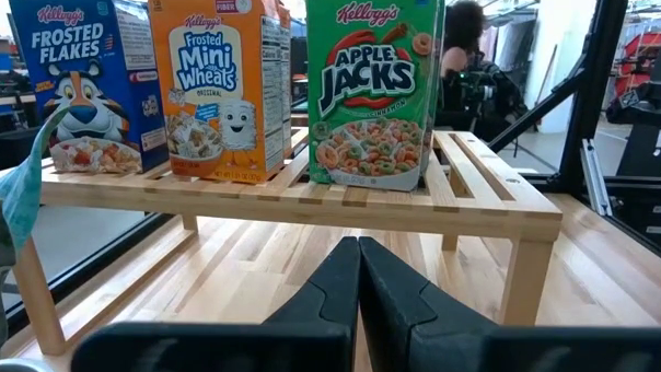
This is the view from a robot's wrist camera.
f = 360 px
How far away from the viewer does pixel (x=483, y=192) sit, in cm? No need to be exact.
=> about 23 cm
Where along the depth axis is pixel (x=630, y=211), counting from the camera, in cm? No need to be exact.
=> about 69 cm
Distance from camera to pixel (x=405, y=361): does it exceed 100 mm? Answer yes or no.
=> no
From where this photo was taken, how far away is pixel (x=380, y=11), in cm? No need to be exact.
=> about 20 cm
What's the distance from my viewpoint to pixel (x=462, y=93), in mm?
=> about 1832 mm
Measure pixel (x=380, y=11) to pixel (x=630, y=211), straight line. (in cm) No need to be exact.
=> about 76 cm
